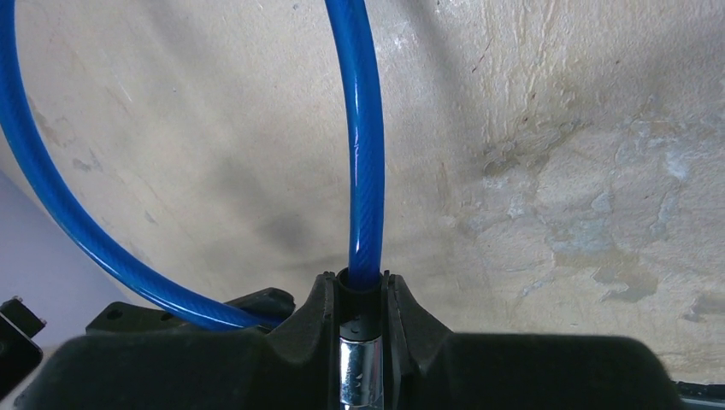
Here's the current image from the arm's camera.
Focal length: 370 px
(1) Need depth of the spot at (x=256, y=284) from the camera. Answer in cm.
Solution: The depth is 33.5 centimetres.
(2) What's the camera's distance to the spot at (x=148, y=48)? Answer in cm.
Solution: About 21.6 centimetres.
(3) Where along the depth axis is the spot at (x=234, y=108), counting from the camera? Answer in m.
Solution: The camera is 0.210 metres from the spot at (x=234, y=108).
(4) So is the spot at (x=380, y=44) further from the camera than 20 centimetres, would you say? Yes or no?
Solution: No
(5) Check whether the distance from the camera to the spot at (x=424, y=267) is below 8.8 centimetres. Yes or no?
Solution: No
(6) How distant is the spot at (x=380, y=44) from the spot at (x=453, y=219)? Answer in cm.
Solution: I get 8.6 centimetres.
